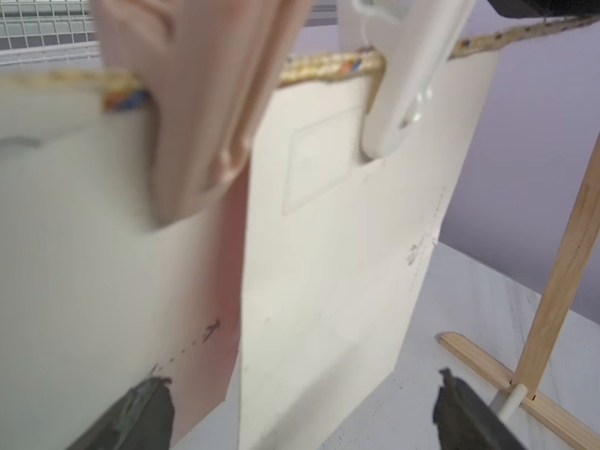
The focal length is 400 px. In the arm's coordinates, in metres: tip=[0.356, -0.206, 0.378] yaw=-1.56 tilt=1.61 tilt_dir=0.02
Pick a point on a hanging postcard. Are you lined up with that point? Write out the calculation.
Hanging postcard: pixel (336, 226)
Going straight down, the gripper lands at: (311, 399)
Error right in the picture ≈ 0.003 m
Error up in the picture ≈ 0.013 m
Picture right, in the arm's axes = (cos(yaw), sin(yaw)) = (cos(-1.56), sin(-1.56)) = (0.011, -1.000)
Picture up, in the arm's axes = (-sin(yaw), cos(yaw)) = (1.000, 0.011)
Move = error right · picture right + error up · picture up = 0.003 · (0.011, -1.000) + 0.013 · (1.000, 0.011) = (0.013, -0.003) m
Target = tip + move = (0.356, -0.206) + (0.013, -0.003) = (0.369, -0.209) m
Distance to move = √(0.013² + (-0.003)²) = 0.013 m
Lined up (within 0.02 m)? 0.013 < 0.02, so yes
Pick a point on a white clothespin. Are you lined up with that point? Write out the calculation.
White clothespin: pixel (421, 28)
Going straight down, the gripper lands at: (311, 399)
Error right in the picture ≈ 0.013 m
Error up in the picture ≈ 0.007 m
Picture right, in the arm's axes = (cos(yaw), sin(yaw)) = (cos(-1.56), sin(-1.56)) = (0.011, -1.000)
Picture up, in the arm's axes = (-sin(yaw), cos(yaw)) = (1.000, 0.011)
Move = error right · picture right + error up · picture up = 0.013 · (0.011, -1.000) + 0.007 · (1.000, 0.011) = (0.007, -0.013) m
Target = tip + move = (0.356, -0.206) + (0.007, -0.013) = (0.363, -0.219) m
Distance to move = √(0.007² + (-0.013)²) = 0.015 m
Lined up (within 0.02 m)? 0.015 < 0.02, so yes
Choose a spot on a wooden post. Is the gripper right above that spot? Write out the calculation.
Wooden post: pixel (598, 193)
Going straight down, the gripper lands at: (311, 399)
Error right in the picture ≈ 0.278 m
Error up in the picture ≈ 0.270 m
Picture right, in the arm's axes = (cos(yaw), sin(yaw)) = (cos(-1.56), sin(-1.56)) = (0.011, -1.000)
Picture up, in the arm's axes = (-sin(yaw), cos(yaw)) = (1.000, 0.011)
Move = error right · picture right + error up · picture up = 0.278 · (0.011, -1.000) + 0.270 · (1.000, 0.011) = (0.273, -0.275) m
Target = tip + move = (0.356, -0.206) + (0.273, -0.275) = (0.629, -0.481) m
Distance to move = √(0.273² + (-0.275)²) = 0.387 m
Lined up (within 0.02 m)? 0.387 ≥ 0.02, so no
